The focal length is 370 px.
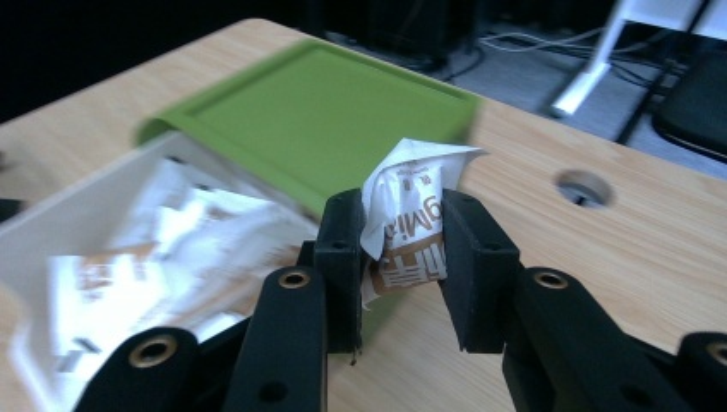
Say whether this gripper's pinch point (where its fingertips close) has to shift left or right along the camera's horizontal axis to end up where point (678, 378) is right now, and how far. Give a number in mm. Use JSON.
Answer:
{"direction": "right", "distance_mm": 40}

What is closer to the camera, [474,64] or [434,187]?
[434,187]

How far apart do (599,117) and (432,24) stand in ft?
2.305

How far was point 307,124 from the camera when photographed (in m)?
0.202

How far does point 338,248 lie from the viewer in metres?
0.076

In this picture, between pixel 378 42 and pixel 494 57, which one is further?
pixel 494 57

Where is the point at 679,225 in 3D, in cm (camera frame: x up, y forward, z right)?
(-1.7, 30.6, 26.2)

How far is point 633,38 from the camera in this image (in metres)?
1.624

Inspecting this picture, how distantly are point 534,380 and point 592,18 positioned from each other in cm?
211.3

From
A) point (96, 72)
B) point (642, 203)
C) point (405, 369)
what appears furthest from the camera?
point (96, 72)

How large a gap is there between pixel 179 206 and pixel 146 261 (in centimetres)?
3.5

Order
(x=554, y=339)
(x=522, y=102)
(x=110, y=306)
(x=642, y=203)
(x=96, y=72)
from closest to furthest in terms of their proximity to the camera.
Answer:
1. (x=554, y=339)
2. (x=110, y=306)
3. (x=642, y=203)
4. (x=96, y=72)
5. (x=522, y=102)

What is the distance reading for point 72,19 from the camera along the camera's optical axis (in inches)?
27.23

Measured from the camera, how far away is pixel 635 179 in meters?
0.343

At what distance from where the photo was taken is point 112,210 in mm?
202

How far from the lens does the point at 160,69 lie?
1.638ft

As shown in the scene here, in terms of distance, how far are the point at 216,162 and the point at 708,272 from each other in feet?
1.189

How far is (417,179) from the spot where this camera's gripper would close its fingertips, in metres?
0.026

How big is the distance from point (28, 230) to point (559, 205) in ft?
1.193

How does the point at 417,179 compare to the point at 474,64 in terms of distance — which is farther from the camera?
the point at 474,64

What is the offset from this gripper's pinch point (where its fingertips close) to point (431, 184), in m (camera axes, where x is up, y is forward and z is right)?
(0.012, -0.021, 0.008)

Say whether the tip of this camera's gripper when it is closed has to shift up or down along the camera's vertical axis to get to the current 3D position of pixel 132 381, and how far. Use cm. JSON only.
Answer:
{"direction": "down", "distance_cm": 1.7}

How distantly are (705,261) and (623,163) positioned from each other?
0.112m

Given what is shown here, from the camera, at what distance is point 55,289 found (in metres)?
0.191

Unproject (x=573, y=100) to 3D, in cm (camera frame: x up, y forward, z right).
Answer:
(39.6, 139.8, 79.5)

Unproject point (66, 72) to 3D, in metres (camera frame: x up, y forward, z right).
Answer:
(0.252, 0.704, -0.565)

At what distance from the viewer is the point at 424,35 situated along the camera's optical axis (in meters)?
1.450
